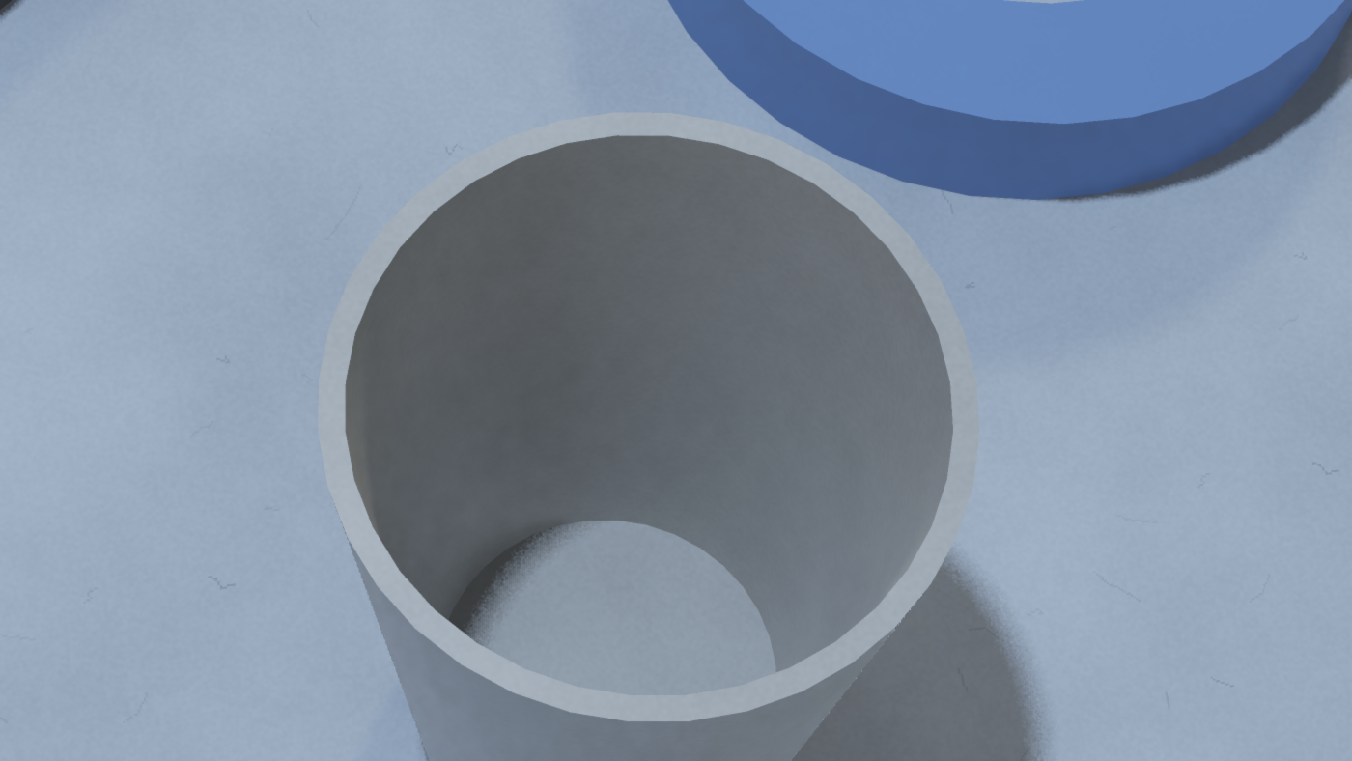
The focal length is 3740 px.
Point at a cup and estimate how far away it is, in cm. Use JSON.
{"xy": [642, 441], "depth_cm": 49.5}
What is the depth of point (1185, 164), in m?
0.55
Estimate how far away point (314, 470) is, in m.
0.52
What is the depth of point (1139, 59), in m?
0.53
